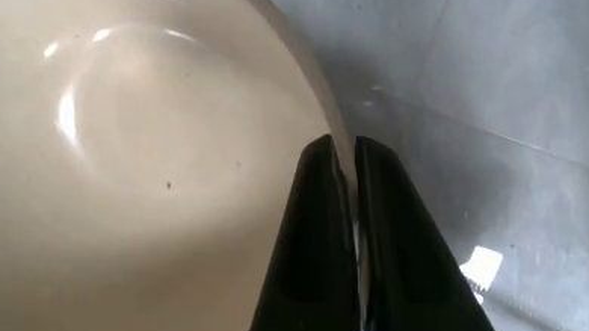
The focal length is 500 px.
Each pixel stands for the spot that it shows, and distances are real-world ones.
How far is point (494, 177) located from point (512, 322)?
0.716ft

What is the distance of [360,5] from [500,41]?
185 mm

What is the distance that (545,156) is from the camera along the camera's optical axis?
63.7cm

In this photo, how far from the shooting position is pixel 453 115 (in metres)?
0.65

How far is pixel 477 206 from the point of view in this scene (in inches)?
26.46

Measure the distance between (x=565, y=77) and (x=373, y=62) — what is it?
24.3 centimetres

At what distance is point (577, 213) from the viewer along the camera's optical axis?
64.2 cm

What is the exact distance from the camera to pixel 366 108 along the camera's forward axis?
676 millimetres

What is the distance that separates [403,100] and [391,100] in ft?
0.05

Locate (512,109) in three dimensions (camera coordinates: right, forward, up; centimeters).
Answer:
(28.4, 63.4, 7.3)

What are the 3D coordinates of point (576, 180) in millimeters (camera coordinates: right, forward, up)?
(369, 634, -20)

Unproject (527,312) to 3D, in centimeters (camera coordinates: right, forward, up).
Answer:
(33.2, 69.1, -20.8)

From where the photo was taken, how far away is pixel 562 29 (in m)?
0.60

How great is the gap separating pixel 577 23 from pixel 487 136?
0.572ft

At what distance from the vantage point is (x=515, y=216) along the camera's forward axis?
663 mm

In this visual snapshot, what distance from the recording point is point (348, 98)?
68.0cm

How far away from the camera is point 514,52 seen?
24.35 inches
